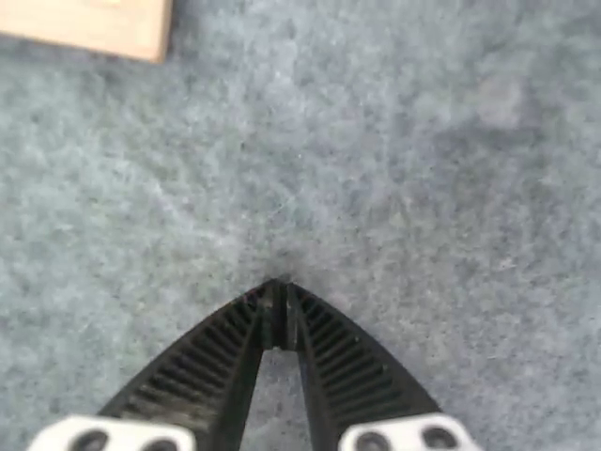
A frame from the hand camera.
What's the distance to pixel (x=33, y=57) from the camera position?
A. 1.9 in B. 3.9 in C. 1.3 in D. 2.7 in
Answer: B. 3.9 in
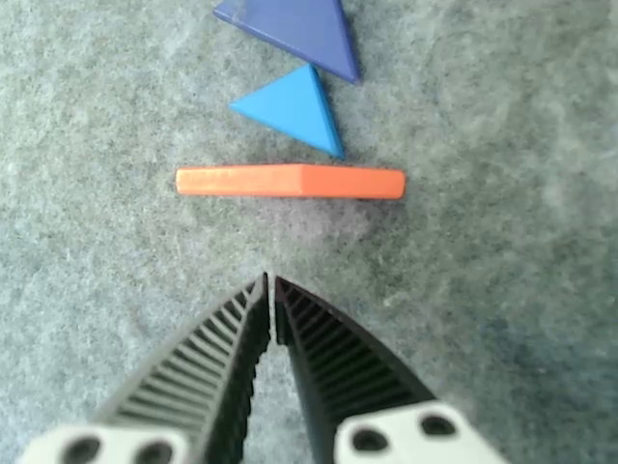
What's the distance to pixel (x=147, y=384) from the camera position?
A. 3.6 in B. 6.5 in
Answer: A. 3.6 in
